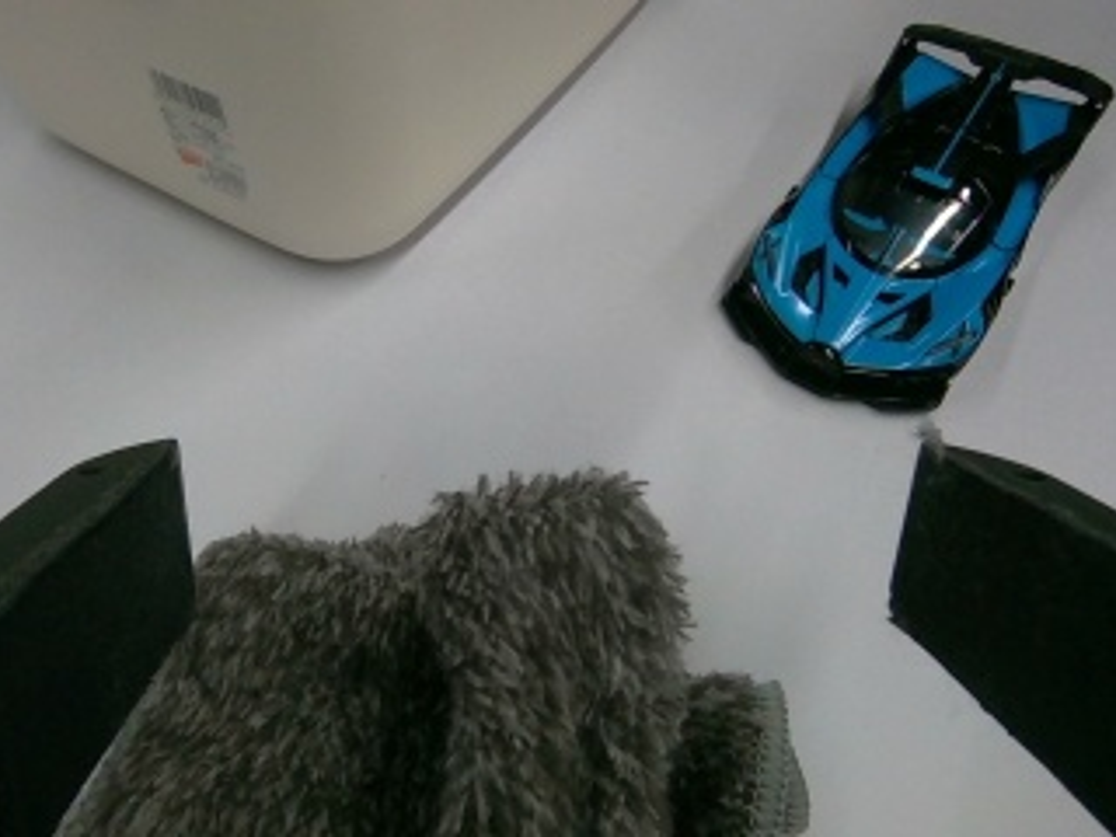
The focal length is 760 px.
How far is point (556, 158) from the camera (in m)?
0.276
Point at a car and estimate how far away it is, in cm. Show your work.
Location: (866, 291)
Endpoints: (824, 155), (1008, 268)
Apparent span = √((1008 - 824)² + (268 - 155)²) = 216 px
Actual span ≈ 6.3 cm
Distance = focal length × actual span / apparent span = 760 × 6.3 / 216 = 22.2 cm
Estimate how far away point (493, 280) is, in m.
0.244
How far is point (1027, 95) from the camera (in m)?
0.245
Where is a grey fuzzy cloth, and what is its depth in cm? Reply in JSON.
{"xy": [420, 685], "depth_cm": 12.9}
